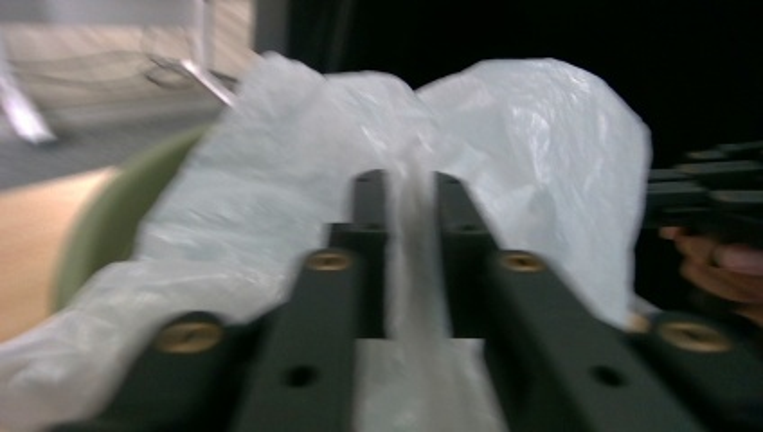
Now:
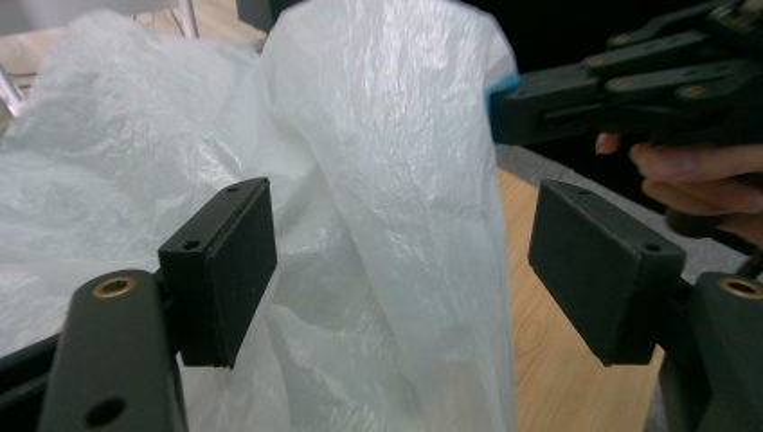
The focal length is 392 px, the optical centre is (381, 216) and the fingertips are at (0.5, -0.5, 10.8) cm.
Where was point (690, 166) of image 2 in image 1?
[756, 263]
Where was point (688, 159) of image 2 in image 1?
[756, 257]
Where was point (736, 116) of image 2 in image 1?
out of view
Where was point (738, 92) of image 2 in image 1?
out of view
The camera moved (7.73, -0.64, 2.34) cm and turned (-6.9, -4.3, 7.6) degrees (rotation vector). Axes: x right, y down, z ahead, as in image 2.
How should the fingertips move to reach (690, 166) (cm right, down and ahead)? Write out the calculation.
Same point in image 1: (756, 263)
Lens distortion: small
With the camera's turn undone = (756, 263) rotated by (6.9, 4.3, -7.6) degrees = (817, 162)
Disparity in x = 817 - 690 = 127 px
Pixels from centre = 817 - 381 = 436 px
Depth = (focal length * move right - pixels from centre * move ahead) / disparity = (392 * 7.73 - 436 * 2.34) / 127 = (3030.16 - 1020.24) / 127 = 2009.92 / 127 = 15.8 cm
Right of the camera = (x - centre x) * depth / focal length = (690 - 381) * 15.8 / 392 = 12.5 cm
Down from the camera = (y - centre y) * depth / focal length = (166 - 216) * 15.8 / 392 = -2.0 cm
Offset = (right, down, depth) - fingertips = (12.5, -2.0, 15.8) - (0.5, -0.5, 10.8) = (12.0, -1.5, 5.0) cm
Between the fingers? no
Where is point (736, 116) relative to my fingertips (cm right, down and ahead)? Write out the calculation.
Same point in image 1: out of view, so can't triangulate
Estimated depth ≈ 14.9 cm
Right of the camera ≈ 13.7 cm
Down from the camera ≈ -3.8 cm
Offset = (right, down, depth) - fingertips = (13.7, -3.8, 14.9) - (0.5, -0.5, 10.8) = (13.2, -3.3, 4.1) cm
Between the fingers? no
